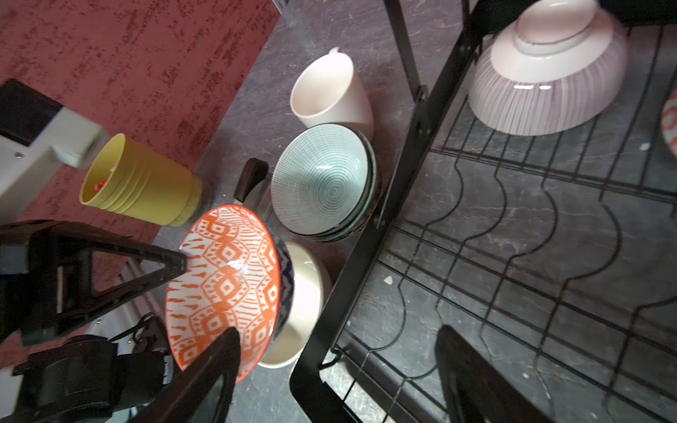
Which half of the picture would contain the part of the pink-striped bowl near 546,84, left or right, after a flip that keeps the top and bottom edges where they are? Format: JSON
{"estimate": "left"}
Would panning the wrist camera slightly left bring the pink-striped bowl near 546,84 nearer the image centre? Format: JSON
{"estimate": "no"}
